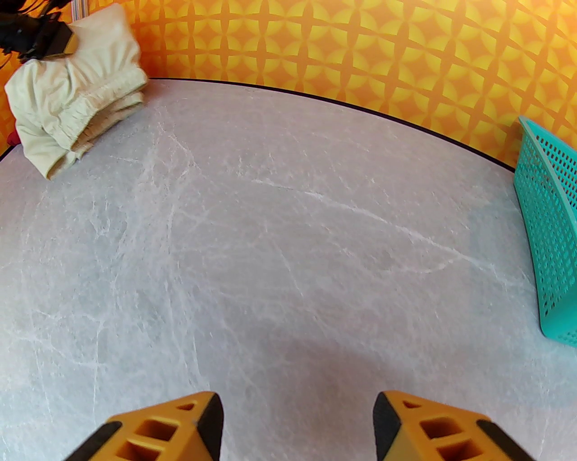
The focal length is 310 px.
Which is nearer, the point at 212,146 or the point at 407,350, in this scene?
the point at 407,350

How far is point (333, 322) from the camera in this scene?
0.743ft

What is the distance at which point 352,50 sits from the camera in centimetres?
39.1

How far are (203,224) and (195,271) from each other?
53mm

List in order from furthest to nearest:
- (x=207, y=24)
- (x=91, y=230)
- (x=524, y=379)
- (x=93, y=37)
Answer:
(x=207, y=24) > (x=93, y=37) > (x=91, y=230) > (x=524, y=379)

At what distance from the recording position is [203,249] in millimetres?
259

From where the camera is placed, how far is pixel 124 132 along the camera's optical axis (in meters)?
0.379

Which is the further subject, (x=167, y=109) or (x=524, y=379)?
(x=167, y=109)

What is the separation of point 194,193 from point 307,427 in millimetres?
243

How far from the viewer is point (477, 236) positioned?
0.977 ft

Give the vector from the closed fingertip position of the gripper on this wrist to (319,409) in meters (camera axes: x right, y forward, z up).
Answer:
(0.017, 0.094, -0.062)

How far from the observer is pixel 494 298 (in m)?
0.247

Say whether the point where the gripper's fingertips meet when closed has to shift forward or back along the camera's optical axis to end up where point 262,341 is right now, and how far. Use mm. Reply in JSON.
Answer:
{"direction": "forward", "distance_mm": 123}

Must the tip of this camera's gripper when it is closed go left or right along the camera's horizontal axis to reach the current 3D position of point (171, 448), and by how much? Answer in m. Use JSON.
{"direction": "left", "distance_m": 0.030}

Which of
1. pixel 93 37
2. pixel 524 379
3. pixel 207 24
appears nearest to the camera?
pixel 524 379

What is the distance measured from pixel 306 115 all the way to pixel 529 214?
0.350 meters

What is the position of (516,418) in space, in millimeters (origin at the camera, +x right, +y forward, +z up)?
(197, 167, -151)

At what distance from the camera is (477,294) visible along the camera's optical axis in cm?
24.9

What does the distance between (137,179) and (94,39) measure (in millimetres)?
297

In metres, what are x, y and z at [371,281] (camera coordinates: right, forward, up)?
(0.069, 0.252, -0.030)

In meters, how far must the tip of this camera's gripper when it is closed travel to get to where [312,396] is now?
0.114

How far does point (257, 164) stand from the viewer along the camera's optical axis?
1.108 feet

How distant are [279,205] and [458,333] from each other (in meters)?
0.208

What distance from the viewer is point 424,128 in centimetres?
44.8

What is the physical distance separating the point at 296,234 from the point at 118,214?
7.35 inches

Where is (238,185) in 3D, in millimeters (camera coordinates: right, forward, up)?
(-55, 314, 64)

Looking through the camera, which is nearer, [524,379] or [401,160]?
[524,379]
